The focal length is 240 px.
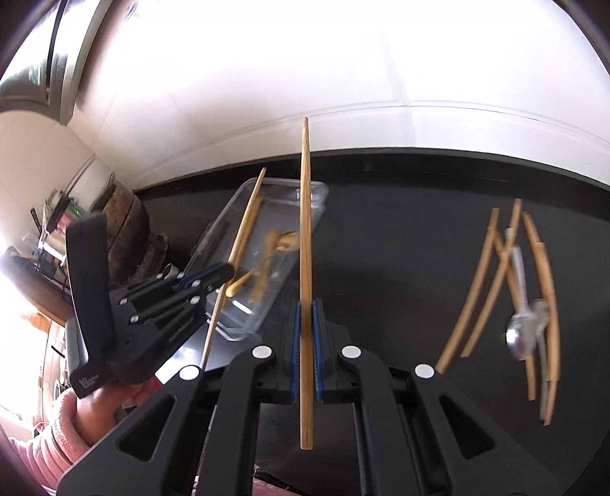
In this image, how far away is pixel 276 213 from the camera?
1.334 ft

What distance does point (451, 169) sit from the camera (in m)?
0.279

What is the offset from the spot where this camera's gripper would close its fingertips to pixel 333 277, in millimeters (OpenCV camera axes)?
(36, -1, 168)

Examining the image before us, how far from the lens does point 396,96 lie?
9.36 inches

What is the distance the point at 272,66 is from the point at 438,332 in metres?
0.402

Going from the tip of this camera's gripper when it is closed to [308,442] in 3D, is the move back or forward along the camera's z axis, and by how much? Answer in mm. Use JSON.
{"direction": "back", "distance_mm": 39}

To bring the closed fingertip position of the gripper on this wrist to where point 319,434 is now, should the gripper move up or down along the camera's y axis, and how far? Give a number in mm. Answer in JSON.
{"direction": "down", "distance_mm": 174}

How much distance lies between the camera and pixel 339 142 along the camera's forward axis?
348mm

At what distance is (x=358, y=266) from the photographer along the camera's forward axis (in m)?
0.289

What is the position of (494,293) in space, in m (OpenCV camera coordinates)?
(0.220, 0.051, 0.200)

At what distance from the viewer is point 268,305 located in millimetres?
324

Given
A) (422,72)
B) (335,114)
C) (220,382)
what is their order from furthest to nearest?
(335,114) → (422,72) → (220,382)

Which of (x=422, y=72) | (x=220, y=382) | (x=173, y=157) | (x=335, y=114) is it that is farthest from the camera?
(x=173, y=157)

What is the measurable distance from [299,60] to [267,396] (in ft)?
1.142

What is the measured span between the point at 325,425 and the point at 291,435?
45 millimetres

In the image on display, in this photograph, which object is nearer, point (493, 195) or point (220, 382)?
point (220, 382)

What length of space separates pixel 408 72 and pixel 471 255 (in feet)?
0.775

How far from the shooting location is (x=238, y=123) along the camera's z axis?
376 mm

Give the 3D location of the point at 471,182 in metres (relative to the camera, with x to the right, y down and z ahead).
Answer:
(0.245, -0.100, 0.268)

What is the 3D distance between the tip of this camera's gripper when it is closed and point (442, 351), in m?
0.176

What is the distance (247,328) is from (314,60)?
38.3 cm

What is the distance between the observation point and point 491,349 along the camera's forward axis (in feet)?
0.562

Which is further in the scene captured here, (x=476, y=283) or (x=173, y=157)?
(x=173, y=157)

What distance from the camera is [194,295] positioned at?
0.487 feet

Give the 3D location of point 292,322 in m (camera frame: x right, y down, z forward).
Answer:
(-0.005, 0.032, 0.101)

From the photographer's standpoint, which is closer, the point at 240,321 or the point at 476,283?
the point at 476,283

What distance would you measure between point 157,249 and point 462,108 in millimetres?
643
